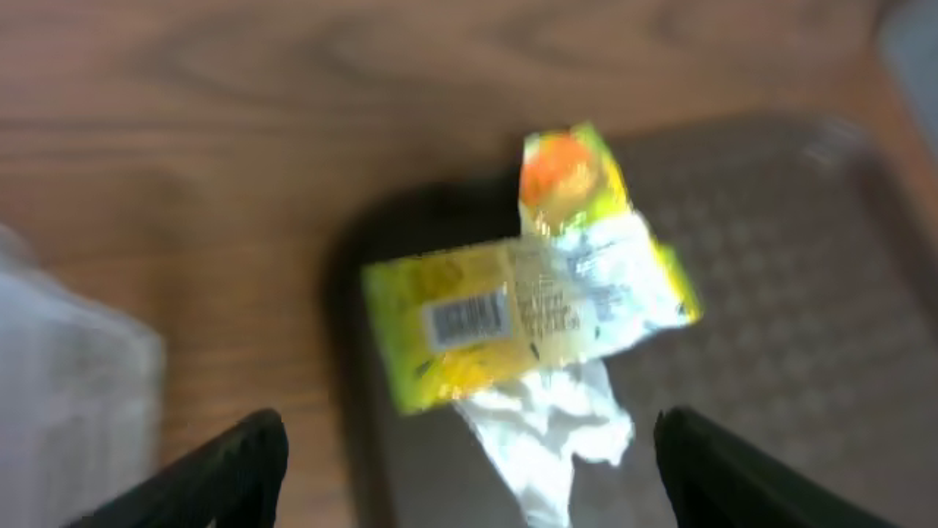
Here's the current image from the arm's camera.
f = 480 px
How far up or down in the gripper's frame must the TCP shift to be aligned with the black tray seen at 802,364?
It's 7 cm down in the gripper's frame.
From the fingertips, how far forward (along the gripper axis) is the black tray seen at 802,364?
The black tray seen at 802,364: 11 cm.
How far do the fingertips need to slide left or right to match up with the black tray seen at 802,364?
It comes to 16 cm right.
